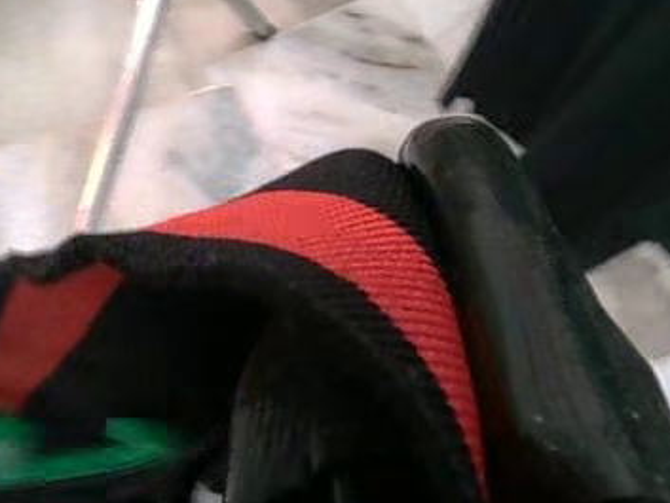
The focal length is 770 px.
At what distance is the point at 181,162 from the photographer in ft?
3.12

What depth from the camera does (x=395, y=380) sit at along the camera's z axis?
7.1cm

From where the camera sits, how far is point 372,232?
0.220 feet

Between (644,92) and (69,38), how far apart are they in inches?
29.04

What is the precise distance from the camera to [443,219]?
72 millimetres

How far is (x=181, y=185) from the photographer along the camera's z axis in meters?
0.94

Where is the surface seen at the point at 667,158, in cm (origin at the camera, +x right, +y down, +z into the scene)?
(24.2, -6.9, 57.4)

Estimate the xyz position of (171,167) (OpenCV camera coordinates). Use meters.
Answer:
(-0.203, -0.104, 0.943)

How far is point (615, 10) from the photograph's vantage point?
62.3cm

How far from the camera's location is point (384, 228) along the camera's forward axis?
2.67 inches

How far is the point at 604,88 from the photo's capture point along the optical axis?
61.9 centimetres

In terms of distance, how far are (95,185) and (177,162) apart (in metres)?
0.16

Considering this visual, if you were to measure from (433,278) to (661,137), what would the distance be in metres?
0.56

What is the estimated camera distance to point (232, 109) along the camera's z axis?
1.00m

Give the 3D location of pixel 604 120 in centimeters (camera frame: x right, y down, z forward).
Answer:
(21.5, -10.5, 62.4)
